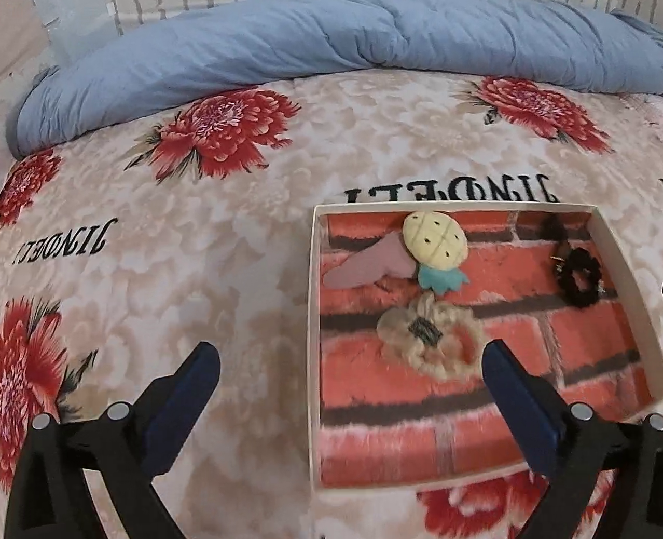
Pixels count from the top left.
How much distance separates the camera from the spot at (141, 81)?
roughly 47.3 cm
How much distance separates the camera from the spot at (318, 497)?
roughly 18.8 cm
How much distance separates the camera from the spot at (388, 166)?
roughly 36.9 cm
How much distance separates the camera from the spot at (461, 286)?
roughly 27.2 cm
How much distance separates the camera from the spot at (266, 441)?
roughly 21.2 cm
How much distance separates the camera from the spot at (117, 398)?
roughly 23.2 cm
